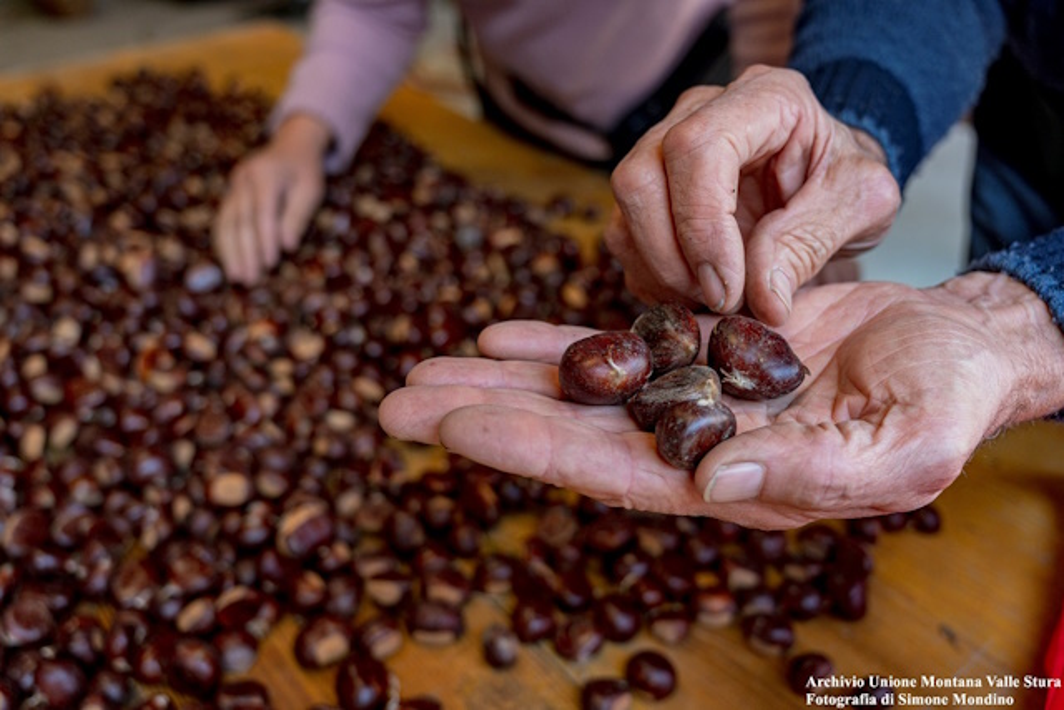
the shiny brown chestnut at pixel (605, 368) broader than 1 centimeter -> Yes
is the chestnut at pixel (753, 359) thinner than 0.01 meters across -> No
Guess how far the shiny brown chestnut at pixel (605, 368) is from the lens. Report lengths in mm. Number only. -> 370
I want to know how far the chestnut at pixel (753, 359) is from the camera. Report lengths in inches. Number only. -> 14.5
